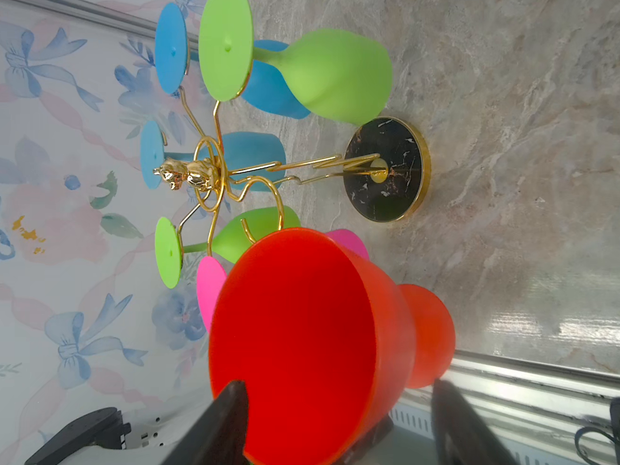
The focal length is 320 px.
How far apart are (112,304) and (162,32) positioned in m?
0.607

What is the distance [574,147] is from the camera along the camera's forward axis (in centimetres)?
31.3

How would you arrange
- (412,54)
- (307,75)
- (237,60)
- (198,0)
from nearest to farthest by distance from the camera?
(237,60) → (307,75) → (412,54) → (198,0)

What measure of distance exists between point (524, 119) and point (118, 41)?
90.8 centimetres

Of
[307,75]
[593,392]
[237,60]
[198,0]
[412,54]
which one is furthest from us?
[198,0]

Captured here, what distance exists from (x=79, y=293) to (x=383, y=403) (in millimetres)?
773

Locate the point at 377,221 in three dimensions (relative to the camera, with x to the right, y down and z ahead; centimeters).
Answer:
(11.1, -1.8, 50.4)

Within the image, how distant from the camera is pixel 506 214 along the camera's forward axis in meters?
0.373

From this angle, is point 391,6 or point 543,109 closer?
point 543,109

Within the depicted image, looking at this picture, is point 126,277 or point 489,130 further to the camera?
point 126,277

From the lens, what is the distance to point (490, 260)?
0.394 meters

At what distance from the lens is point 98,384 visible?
72.7 cm

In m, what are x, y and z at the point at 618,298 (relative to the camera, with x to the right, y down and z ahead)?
(0.323, 0.065, 0.302)

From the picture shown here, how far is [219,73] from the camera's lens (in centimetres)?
25.0

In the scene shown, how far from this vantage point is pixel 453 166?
41.7cm

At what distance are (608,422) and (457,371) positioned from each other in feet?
0.551

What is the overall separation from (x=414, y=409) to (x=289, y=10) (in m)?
0.726

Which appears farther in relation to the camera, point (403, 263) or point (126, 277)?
point (126, 277)

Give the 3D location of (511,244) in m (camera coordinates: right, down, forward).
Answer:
(0.253, 0.014, 0.374)

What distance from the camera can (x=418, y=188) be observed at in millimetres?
443

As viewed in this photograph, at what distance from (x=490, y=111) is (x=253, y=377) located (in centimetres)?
39.0

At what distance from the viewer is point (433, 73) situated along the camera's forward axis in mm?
422

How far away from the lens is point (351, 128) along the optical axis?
0.546m
